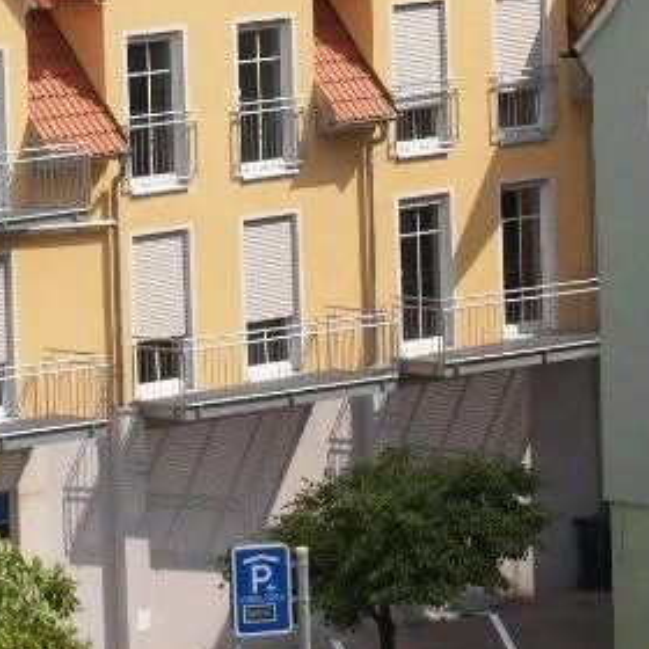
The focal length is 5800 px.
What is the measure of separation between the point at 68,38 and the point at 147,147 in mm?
1605

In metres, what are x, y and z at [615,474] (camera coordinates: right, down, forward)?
(3.26, 1.67, 65.06)

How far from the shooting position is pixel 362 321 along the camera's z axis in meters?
70.5

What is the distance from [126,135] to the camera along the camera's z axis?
221 feet

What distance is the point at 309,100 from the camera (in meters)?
69.7

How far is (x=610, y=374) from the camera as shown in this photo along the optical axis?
214 ft

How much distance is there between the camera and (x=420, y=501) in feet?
200

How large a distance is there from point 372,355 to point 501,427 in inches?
109

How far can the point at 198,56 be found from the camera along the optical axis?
68.3m

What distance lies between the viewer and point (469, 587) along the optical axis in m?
63.8

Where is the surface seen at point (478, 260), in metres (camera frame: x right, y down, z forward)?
(1.91, -0.79, 71.82)

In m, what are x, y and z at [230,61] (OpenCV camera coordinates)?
(-1.11, -3.12, 68.83)

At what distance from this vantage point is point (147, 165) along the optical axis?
68092 millimetres

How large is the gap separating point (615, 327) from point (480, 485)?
4340 mm

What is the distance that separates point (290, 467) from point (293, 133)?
4.03 meters

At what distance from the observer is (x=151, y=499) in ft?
224

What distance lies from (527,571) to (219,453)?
5425 mm

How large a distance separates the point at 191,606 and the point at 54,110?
6.26m
